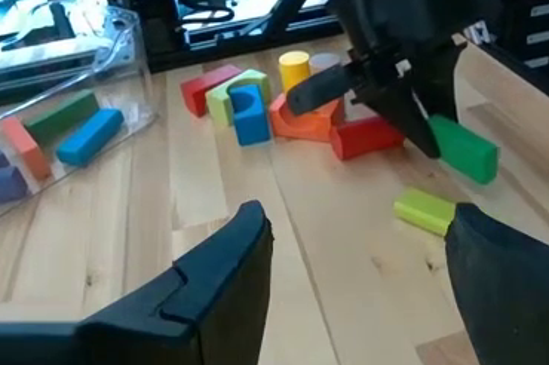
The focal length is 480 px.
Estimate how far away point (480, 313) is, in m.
0.09
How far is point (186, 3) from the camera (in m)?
0.60
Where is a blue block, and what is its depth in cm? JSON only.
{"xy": [86, 141], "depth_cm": 44.8}
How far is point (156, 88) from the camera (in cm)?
56.6
